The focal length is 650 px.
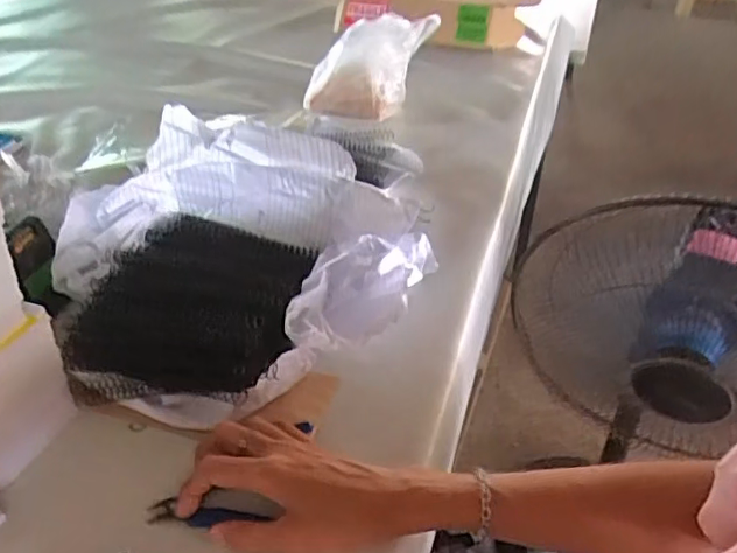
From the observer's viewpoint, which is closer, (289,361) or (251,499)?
(251,499)

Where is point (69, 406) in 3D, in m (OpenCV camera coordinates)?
(-0.229, 0.099, 0.492)

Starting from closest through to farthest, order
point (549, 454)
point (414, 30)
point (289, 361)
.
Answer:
point (289, 361)
point (414, 30)
point (549, 454)

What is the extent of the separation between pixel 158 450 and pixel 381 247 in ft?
0.800

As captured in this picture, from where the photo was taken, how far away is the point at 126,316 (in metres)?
0.502

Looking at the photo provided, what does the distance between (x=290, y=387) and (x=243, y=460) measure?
0.326 ft

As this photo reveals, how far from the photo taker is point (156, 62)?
1.086 m

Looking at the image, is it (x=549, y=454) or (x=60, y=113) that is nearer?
(x=60, y=113)

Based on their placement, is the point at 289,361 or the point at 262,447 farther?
the point at 289,361

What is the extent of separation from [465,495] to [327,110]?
60.9 cm

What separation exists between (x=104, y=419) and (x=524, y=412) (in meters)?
1.148

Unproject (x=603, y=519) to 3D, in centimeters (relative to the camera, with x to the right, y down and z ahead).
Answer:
(14.8, 15.3, 41.0)

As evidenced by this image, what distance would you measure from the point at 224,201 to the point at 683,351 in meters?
0.484

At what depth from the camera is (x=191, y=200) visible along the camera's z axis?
620mm

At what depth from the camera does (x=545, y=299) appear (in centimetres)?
84.6

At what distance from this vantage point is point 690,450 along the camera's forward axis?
2.757 feet

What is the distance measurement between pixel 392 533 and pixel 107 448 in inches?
9.08

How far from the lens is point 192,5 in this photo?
4.343ft

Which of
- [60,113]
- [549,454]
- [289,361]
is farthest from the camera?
[549,454]

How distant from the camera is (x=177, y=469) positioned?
1.529ft

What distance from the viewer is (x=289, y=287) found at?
0.540 meters

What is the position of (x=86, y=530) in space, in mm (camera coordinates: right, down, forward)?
(-192, 173, 437)

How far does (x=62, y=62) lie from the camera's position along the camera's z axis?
1094mm
